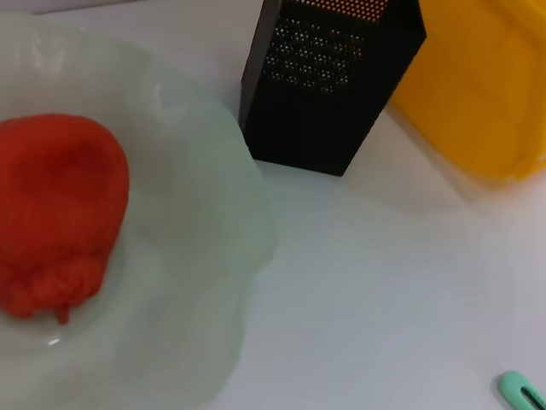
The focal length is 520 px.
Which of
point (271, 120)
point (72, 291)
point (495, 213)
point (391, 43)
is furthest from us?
point (495, 213)

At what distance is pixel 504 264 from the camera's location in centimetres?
33.5

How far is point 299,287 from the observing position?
0.938 ft

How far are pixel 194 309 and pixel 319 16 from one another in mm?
145

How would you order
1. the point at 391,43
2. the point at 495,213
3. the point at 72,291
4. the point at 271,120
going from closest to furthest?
the point at 72,291 < the point at 391,43 < the point at 271,120 < the point at 495,213

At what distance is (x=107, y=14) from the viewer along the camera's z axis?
0.367m

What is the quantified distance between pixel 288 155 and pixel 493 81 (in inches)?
5.05

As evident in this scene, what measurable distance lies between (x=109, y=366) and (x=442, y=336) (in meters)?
0.178

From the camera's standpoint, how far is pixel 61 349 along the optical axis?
0.764 ft

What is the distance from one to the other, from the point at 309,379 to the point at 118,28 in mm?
264

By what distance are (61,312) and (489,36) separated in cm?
27.2

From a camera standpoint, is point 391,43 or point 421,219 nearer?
point 391,43

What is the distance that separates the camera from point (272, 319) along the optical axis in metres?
0.271

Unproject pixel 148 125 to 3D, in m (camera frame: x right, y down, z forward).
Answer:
(-0.063, -0.044, 0.278)

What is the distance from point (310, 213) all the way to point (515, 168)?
125 mm

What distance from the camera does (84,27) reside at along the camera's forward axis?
13.96 inches

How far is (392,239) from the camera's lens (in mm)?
323

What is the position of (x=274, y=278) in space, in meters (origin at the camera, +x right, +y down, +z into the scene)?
(0.004, 0.039, 0.285)

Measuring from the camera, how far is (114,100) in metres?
0.277

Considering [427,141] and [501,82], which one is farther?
[427,141]

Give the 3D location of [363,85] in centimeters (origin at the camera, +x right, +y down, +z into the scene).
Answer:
(5.2, -6.5, 27.9)

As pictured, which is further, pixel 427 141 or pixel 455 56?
pixel 427 141

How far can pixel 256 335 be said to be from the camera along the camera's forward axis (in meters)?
0.263
